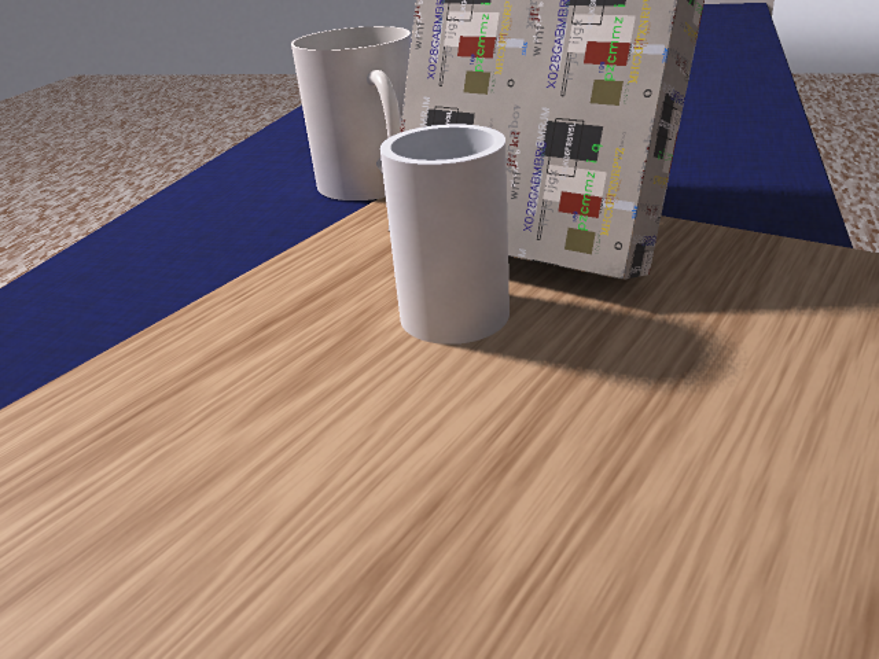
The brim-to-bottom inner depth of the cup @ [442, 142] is 9 cm.
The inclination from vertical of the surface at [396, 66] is 1 deg.
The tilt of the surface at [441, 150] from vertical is 0 deg.
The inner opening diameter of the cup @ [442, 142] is 5 cm.
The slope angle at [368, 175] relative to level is 89 deg.
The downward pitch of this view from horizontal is 32 deg.
